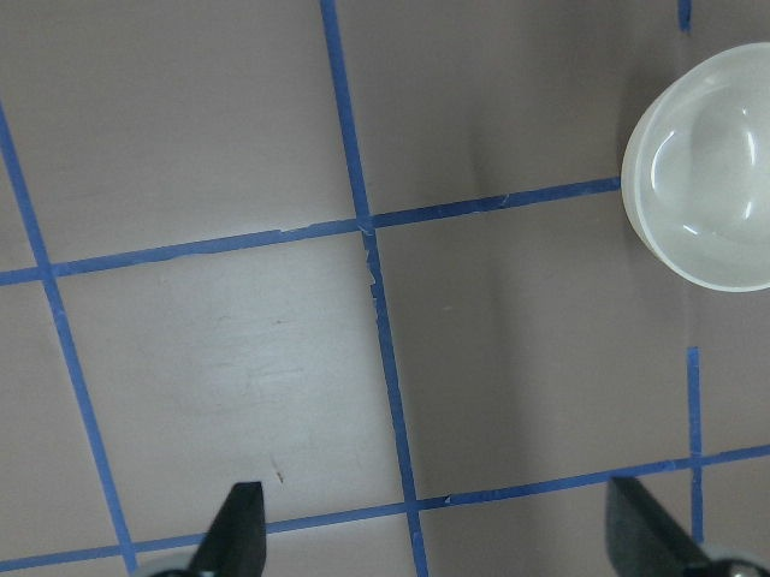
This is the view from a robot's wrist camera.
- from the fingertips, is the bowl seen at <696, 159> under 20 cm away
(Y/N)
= N
